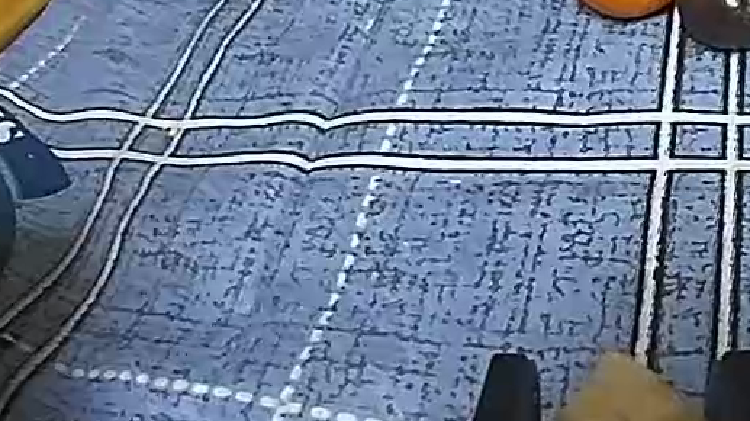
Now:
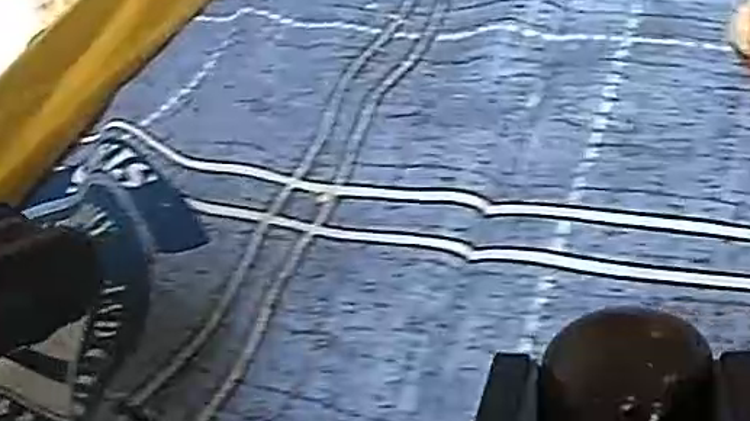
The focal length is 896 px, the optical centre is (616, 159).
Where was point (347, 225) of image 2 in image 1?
[193, 153]
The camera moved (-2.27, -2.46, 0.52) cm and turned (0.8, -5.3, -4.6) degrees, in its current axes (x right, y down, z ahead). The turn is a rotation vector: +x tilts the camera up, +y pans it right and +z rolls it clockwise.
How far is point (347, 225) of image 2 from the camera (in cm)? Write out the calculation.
Match in image 1: (193, 153)
Lens distortion: too large to triangulate
Estimated depth ≈ 23.3 cm
